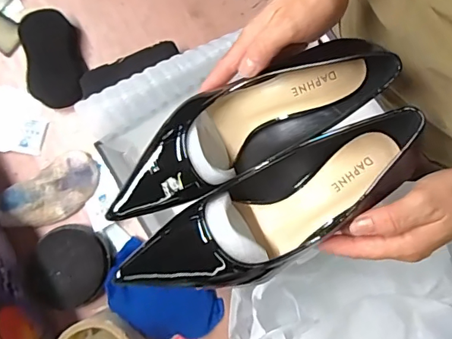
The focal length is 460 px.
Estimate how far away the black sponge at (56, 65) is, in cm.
60.4
